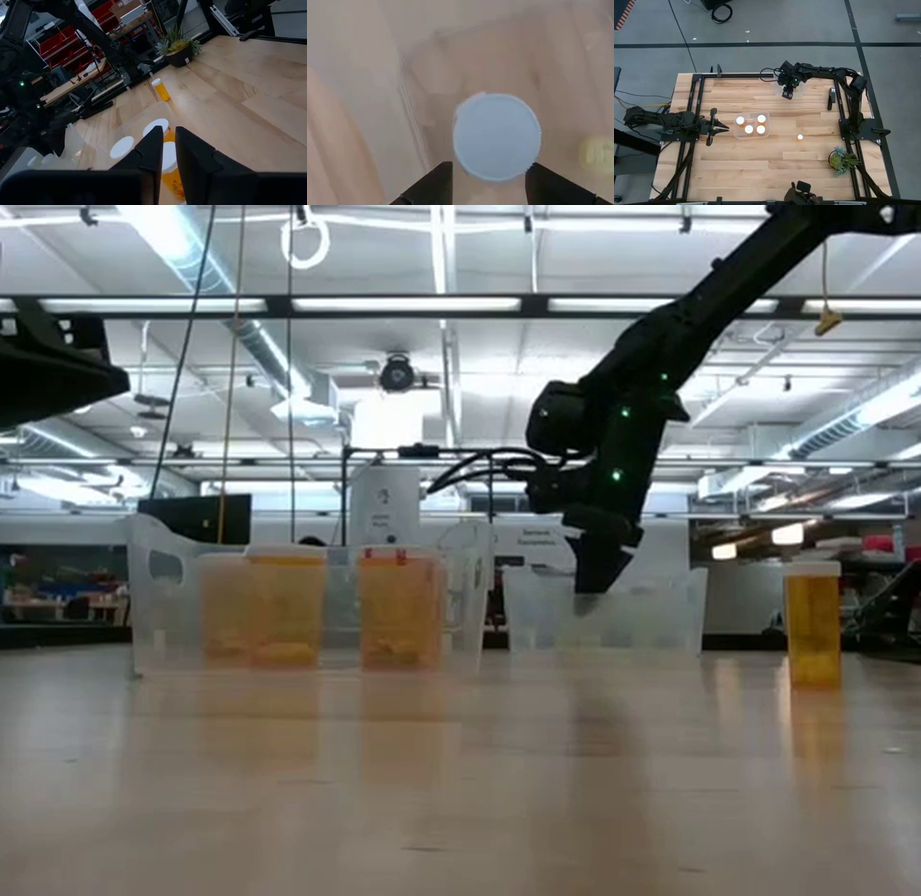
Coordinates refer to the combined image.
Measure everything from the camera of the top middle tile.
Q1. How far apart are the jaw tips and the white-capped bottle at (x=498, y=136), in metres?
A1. 0.031

